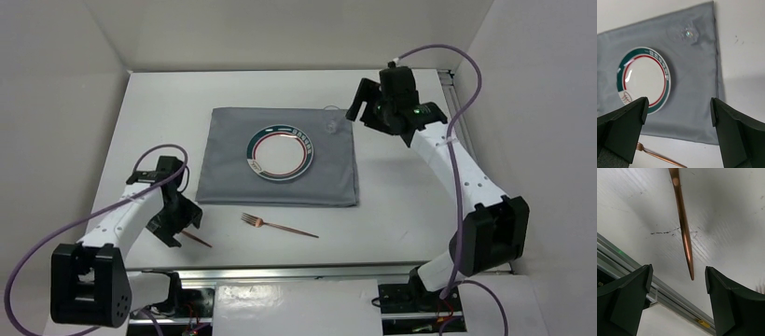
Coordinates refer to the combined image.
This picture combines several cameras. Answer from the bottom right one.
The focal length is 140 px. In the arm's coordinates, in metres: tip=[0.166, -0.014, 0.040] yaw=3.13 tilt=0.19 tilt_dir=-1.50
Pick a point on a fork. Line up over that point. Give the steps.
Fork: pixel (764, 287)
Spot straight below the gripper: (679, 247)
Error right in the image ≈ 0.139 m
Error up in the image ≈ -0.078 m
Image right, in the arm's axes = (cos(yaw), sin(yaw)) = (cos(3.13), sin(3.13)) = (-1.000, 0.012)
Image up, in the arm's axes = (-sin(yaw), cos(yaw)) = (-0.012, -1.000)
Move = error right * image right + error up * image up = 0.139 * (-1.000, 0.012) + (-0.078) * (-0.012, -1.000) = (-0.138, 0.080) m
Target = tip + move = (0.166, -0.014) + (-0.138, 0.080) = (0.028, 0.066) m
Distance to move = sqrt((-0.138)^2 + 0.080^2) = 0.160 m
Already lined up (within 0.02 m)? 0.160 >= 0.02, so no
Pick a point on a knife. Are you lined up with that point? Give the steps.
Knife: pixel (683, 224)
Spot straight below the gripper: (679, 247)
Error right in the image ≈ 0.005 m
Error up in the image ≈ 0.035 m
Image right, in the arm's axes = (cos(yaw), sin(yaw)) = (cos(3.13), sin(3.13)) = (-1.000, 0.012)
Image up, in the arm's axes = (-sin(yaw), cos(yaw)) = (-0.012, -1.000)
Move = error right * image right + error up * image up = 0.005 * (-1.000, 0.012) + 0.035 * (-0.012, -1.000) = (-0.005, -0.035) m
Target = tip + move = (0.166, -0.014) + (-0.005, -0.035) = (0.161, -0.049) m
Distance to move = sqrt((-0.005)^2 + (-0.035)^2) = 0.035 m
Lined up (within 0.02 m)? 0.035 >= 0.02, so no
